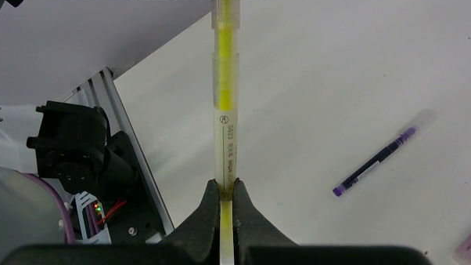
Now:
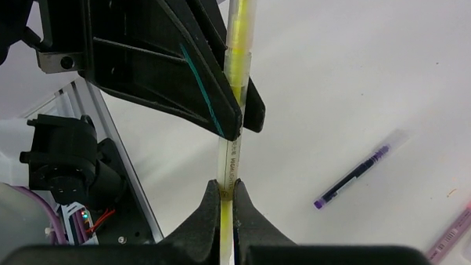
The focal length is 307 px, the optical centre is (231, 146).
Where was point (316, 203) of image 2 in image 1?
[335, 190]
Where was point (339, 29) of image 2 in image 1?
[358, 12]
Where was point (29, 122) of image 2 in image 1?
[38, 109]
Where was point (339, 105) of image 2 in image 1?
[359, 88]
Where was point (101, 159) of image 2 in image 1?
[113, 151]
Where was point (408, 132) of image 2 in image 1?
[437, 113]
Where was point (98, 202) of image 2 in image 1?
[109, 192]
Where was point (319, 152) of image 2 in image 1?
[338, 137]
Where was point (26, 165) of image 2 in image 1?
[33, 150]
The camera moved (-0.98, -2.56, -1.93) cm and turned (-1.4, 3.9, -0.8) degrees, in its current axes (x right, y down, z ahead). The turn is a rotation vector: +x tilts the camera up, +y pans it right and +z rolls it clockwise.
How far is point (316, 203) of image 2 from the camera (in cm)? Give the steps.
Match in image 1: (335, 190)
Lens distortion: small
With the camera's turn undone = (335, 190) rotated by (1.4, -3.9, 0.8) degrees = (311, 183)
Shift in y = 183 - 203 = -20 px
Pixels from centre = 183 - 146 = 37 px
Depth = (focal length * move down - pixels from centre * move ahead) / shift = (307 * (-2.56) - 37 * (-1.93)) / (-20) = (-785.92 - (-71.41)) / (-20) = -714.51 / (-20) = 35.7 cm
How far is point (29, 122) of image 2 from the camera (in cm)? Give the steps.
Match in image 1: (38, 109)
Lens distortion: small
With the camera's turn undone = (38, 109) rotated by (1.4, -3.9, 0.8) degrees = (7, 96)
Shift in y = 96 - 122 = -26 px
Pixels from centre = 96 - 146 = -50 px
Depth = (focal length * move down - pixels from centre * move ahead) / shift = (307 * (-2.56) - (-50) * (-1.93)) / (-26) = (-785.92 - 96.5) / (-26) = -882.42 / (-26) = 33.9 cm
